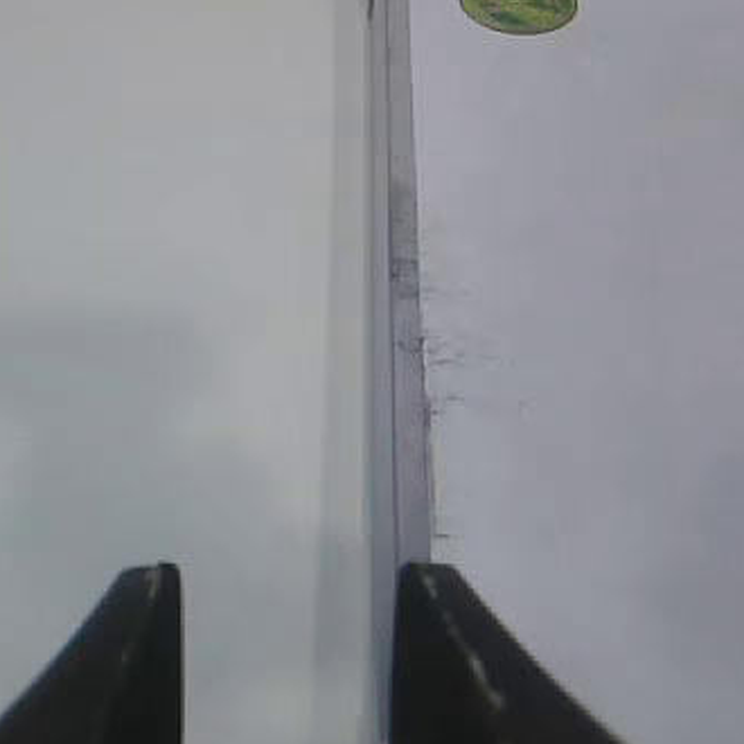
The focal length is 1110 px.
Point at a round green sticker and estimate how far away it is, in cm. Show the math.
Location: (524, 1)
Opposite edges: (461, 0), (576, 0)
Apparent size = 576 - 461 = 115 px
Real size: about 5.0 cm
Depth = focal length * real size / apparent size = 1110 * 5.0 / 115 = 48.3 cm
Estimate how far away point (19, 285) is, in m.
0.383
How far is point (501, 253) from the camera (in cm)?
39.3
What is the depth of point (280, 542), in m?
0.326
